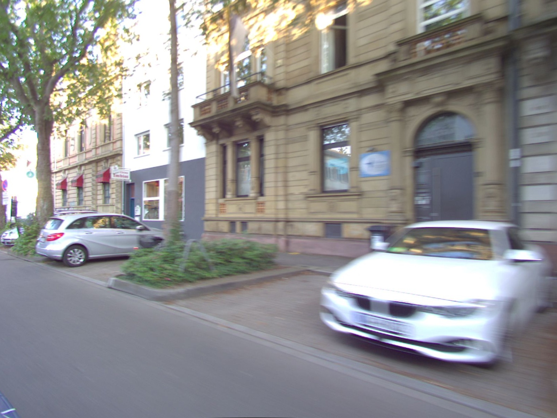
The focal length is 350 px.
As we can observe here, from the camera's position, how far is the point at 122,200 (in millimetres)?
20836

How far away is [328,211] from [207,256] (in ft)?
17.4

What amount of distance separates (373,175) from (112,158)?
1782cm

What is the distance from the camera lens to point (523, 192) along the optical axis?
26.5ft

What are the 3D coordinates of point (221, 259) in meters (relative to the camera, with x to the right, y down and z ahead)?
(-1.32, 1.13, 7.99)

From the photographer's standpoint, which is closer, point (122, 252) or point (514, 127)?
point (514, 127)

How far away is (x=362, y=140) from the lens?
35.0 ft

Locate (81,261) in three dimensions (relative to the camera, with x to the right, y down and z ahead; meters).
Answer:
(-5.87, 1.51, 9.98)

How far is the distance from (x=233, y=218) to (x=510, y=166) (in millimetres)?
9113

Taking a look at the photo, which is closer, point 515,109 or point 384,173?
point 515,109

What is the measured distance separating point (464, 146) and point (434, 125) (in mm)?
981

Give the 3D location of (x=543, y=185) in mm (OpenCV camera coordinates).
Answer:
(5539, -481, 7685)

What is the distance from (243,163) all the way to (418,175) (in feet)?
24.3

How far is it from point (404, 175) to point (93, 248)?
30.3ft

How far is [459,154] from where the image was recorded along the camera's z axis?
9115 millimetres

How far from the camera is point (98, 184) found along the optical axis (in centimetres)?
2318

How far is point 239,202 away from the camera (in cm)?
1391

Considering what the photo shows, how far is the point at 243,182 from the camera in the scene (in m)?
14.9

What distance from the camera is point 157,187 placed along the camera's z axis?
20.0m

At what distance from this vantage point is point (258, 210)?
13297 mm

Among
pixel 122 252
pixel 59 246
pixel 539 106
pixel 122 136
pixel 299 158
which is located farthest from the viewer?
pixel 122 136

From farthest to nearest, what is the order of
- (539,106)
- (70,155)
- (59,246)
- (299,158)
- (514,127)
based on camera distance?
1. (70,155)
2. (299,158)
3. (59,246)
4. (514,127)
5. (539,106)

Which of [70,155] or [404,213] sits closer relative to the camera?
[404,213]
